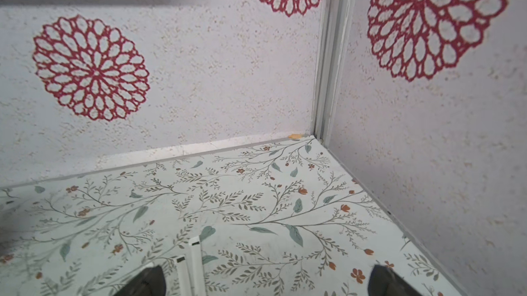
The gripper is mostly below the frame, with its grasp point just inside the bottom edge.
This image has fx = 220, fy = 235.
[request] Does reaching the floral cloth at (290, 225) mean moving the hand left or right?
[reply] Right
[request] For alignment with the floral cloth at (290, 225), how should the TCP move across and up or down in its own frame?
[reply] 0.035 meters right, then 0.158 meters down
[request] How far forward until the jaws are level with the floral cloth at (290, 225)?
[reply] About 0.201 meters
